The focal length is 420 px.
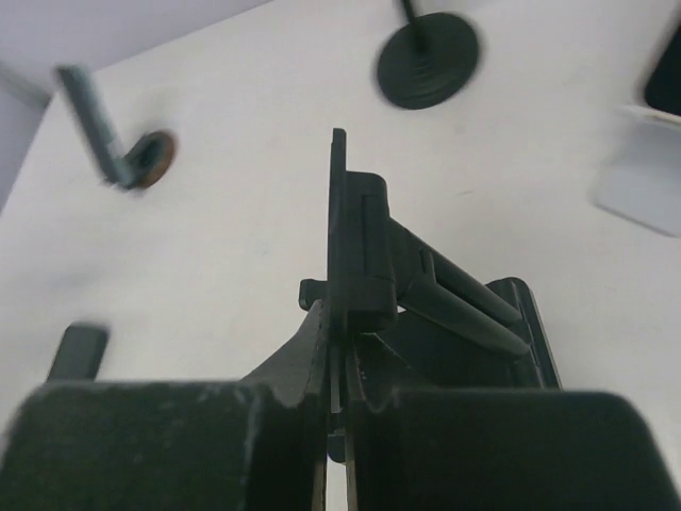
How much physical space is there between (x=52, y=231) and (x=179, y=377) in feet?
1.296

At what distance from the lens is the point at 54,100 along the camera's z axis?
0.823 m

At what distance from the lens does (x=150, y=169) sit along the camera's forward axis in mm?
559

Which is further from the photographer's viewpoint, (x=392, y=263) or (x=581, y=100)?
(x=581, y=100)

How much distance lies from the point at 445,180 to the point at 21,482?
1.216ft

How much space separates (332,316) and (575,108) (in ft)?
1.113

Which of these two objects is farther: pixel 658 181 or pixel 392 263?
pixel 658 181

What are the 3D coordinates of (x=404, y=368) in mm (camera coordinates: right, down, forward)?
(13, 22, 86)

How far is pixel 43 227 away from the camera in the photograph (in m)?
0.659

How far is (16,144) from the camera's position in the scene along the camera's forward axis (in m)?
0.837

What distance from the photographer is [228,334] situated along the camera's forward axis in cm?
41.6

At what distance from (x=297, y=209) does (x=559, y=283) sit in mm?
255

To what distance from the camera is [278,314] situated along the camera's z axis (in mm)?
397

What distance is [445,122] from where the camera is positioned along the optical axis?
393mm

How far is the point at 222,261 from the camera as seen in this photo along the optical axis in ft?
1.493

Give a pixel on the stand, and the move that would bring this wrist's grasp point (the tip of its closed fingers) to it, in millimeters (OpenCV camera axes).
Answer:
[367, 256], offset (8, -19, -38)

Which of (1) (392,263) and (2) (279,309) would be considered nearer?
(1) (392,263)

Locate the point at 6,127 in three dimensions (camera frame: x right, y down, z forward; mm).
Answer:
(-669, -268, 822)
